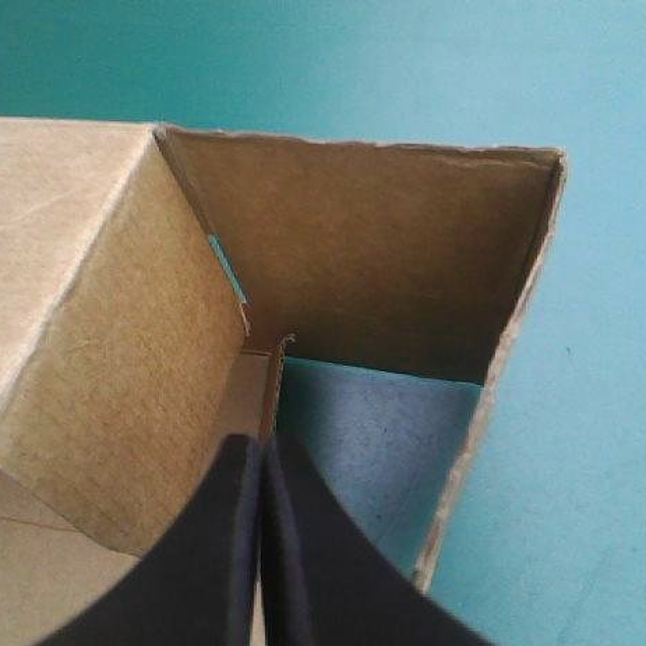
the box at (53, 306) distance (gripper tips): 6.5 centimetres
